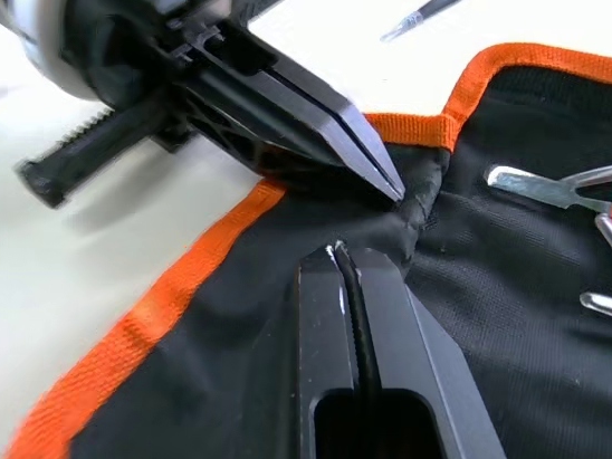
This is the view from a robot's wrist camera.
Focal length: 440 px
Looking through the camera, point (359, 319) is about 0.068 m away.
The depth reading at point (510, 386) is 0.098 m.
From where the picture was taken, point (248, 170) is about 0.141 m away.
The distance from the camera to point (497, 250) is 0.120 m.
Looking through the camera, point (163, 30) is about 0.108 m away.
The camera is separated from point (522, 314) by 0.110 m.
